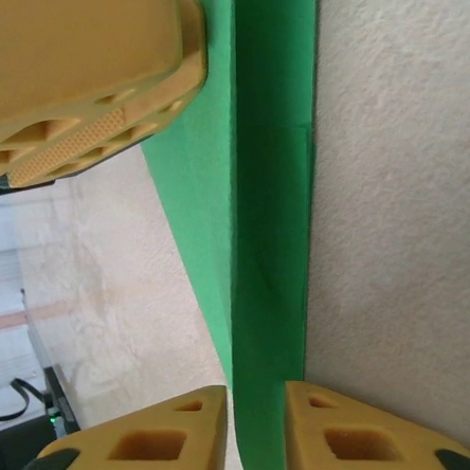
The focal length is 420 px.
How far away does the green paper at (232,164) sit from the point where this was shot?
Around 8.9cm
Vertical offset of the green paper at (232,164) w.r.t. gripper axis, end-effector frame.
Up 4.9cm
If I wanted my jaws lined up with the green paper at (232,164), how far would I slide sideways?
Left 0.6cm
